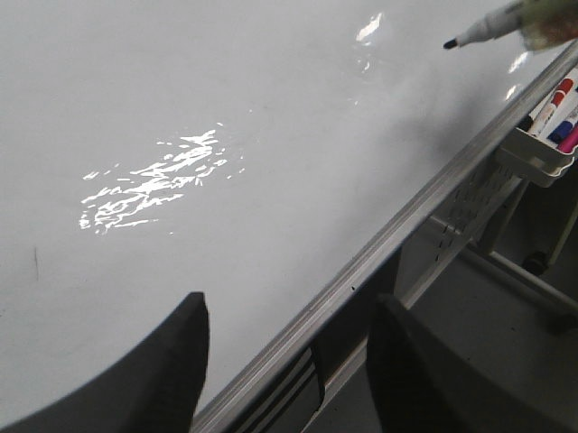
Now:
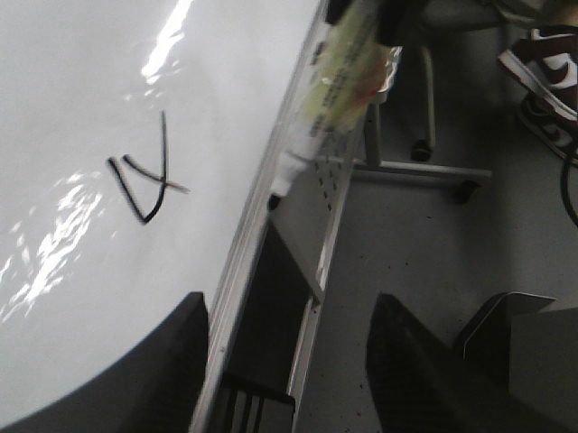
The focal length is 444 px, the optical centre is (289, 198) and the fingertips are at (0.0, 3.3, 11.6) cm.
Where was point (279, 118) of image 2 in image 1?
[476, 140]
